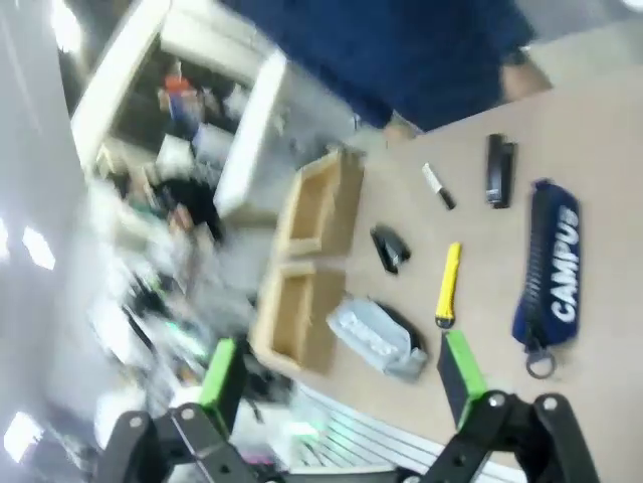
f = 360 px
Input: Relative to the camera, is point column 251, row 436 nearer than the navy pouch located at column 551, row 267?
Output: No
Input: Relative to the camera, is point column 70, row 164 nearer than point column 270, row 127?
Output: No
Input: Relative to the camera, is point column 79, row 108 nearer than point column 606, row 443?
Output: No
Input: Relative to the camera, is point column 198, row 345 nearer than point column 407, row 26?
Output: No
Input: Next, the distance between the navy pouch located at column 551, row 267 and point column 198, row 345. In meters, please.
Output: 2.45 m
Input: What distance is there between point column 407, row 26 and point column 606, row 443? In meters, please.
Output: 0.70 m
Input: What's the length of the vector from point column 79, row 108 to point column 70, row 164? In meters, please.
Output: 1.60 m
